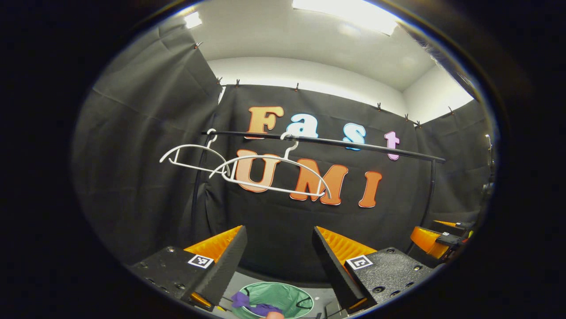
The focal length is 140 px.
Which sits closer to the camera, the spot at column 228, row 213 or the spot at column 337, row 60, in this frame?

spot at column 228, row 213

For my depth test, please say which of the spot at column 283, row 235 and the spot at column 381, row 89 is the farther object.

spot at column 381, row 89

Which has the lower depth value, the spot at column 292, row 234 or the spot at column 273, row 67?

spot at column 292, row 234

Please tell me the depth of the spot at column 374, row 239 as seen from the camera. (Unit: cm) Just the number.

63.3

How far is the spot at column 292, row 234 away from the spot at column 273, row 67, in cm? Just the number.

195.0

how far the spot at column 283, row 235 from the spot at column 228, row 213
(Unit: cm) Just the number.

41.9

